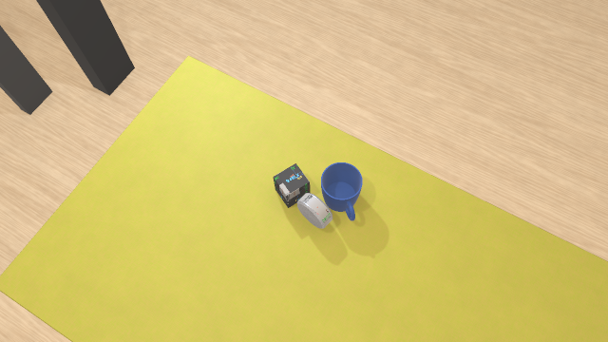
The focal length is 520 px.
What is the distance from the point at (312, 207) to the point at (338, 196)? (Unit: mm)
around 119 millimetres
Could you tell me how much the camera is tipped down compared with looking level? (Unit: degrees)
around 64°
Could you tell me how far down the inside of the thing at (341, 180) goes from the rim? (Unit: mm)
around 85 millimetres
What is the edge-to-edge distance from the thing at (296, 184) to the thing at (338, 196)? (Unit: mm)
around 25 millimetres
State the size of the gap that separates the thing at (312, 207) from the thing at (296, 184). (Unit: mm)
around 10 millimetres
